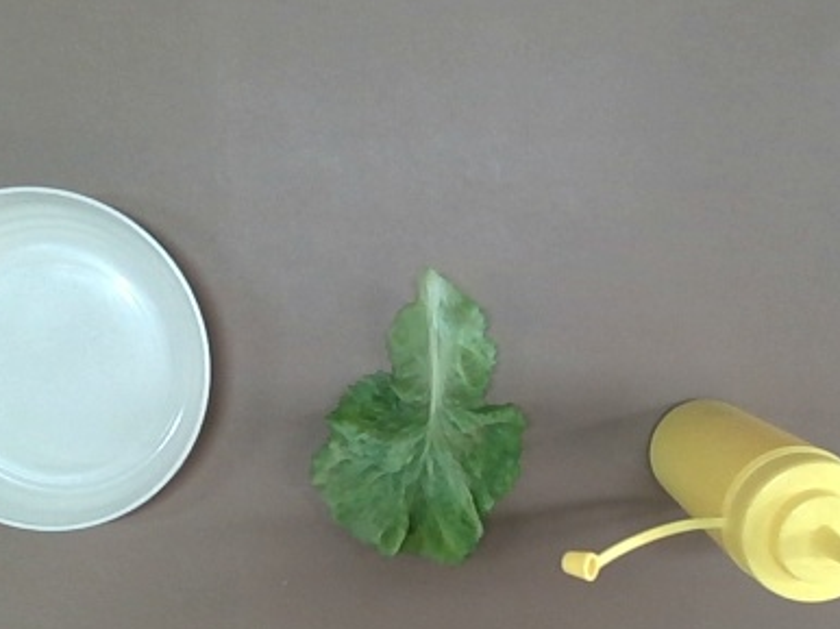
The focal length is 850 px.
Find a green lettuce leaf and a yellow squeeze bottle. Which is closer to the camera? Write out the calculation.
Green lettuce leaf: pixel (423, 427), depth ≈ 49.1 cm
Yellow squeeze bottle: pixel (771, 503), depth ≈ 34.3 cm
Compare the depths: 34.3 < 49.1
Closer to the camera: yellow squeeze bottle
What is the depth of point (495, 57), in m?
0.474
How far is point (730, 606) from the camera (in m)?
0.522
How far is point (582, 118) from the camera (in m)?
0.478
